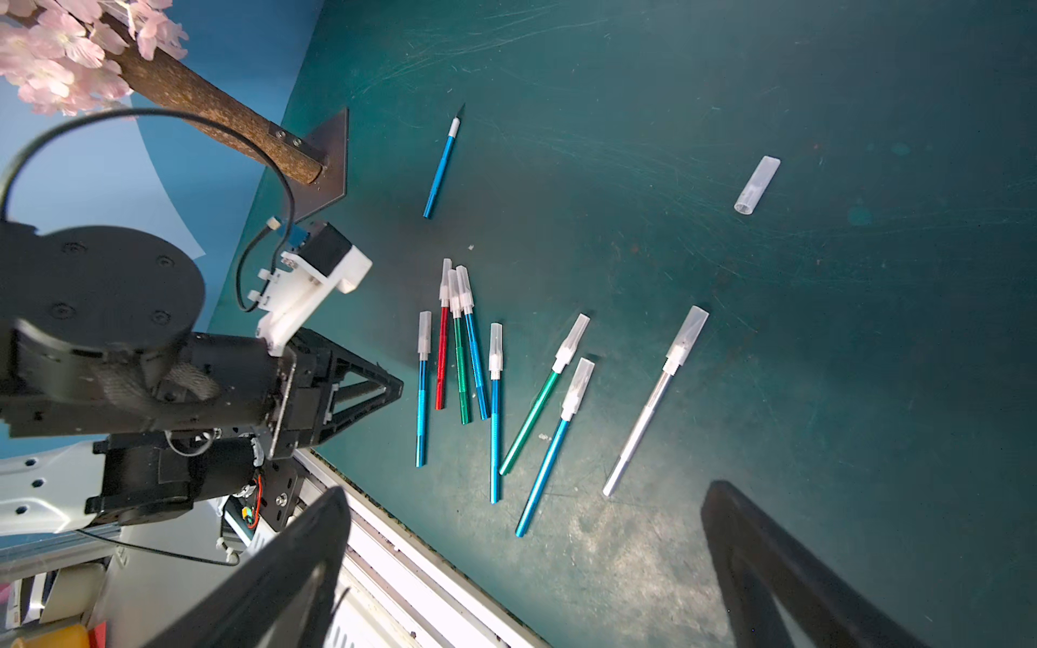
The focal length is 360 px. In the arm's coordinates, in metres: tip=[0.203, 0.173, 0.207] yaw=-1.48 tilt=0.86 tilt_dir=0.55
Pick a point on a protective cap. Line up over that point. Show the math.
Protective cap: pixel (585, 368)
Spot straight below the gripper: (646, 454)
Error right in the image ≈ -0.041 m
Error up in the image ≈ 0.059 m
Image right, in the arm's axes = (cos(yaw), sin(yaw)) = (cos(-1.48), sin(-1.48)) = (0.091, -0.996)
Image up, in the arm's axes = (-sin(yaw), cos(yaw)) = (0.996, 0.091)
Move = error right * image right + error up * image up = -0.041 * (0.091, -0.996) + 0.059 * (0.996, 0.091) = (0.055, 0.046) m
New position = tip + move = (0.203, 0.173) + (0.055, 0.046) = (0.258, 0.219) m
Distance to move = sqrt(0.055^2 + 0.046^2) = 0.072 m
Lined up before moving (within 0.02 m)? 0.072 >= 0.02, so no
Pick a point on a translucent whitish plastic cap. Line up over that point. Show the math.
Translucent whitish plastic cap: pixel (693, 325)
Spot straight below the gripper: (646, 454)
Error right in the image ≈ 0.041 m
Error up in the image ≈ 0.085 m
Image right, in the arm's axes = (cos(yaw), sin(yaw)) = (cos(-1.48), sin(-1.48)) = (0.091, -0.996)
Image up, in the arm's axes = (-sin(yaw), cos(yaw)) = (0.996, 0.091)
Move = error right * image right + error up * image up = 0.041 * (0.091, -0.996) + 0.085 * (0.996, 0.091) = (0.088, -0.033) m
New position = tip + move = (0.203, 0.173) + (0.088, -0.033) = (0.291, 0.140) m
Distance to move = sqrt(0.088^2 + (-0.033)^2) = 0.094 m
Lined up before moving (within 0.02 m)? 0.094 >= 0.02, so no
